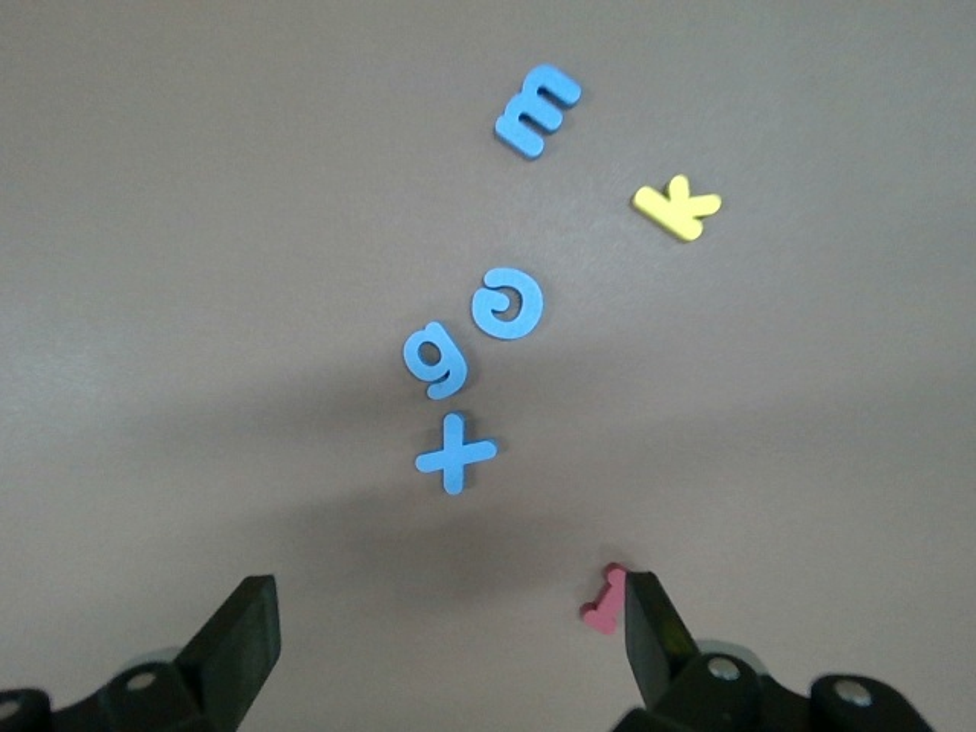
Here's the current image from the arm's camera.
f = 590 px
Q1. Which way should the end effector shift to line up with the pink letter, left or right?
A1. right

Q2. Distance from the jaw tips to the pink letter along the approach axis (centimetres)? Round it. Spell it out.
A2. eleven centimetres

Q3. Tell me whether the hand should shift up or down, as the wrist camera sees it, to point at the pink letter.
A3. down

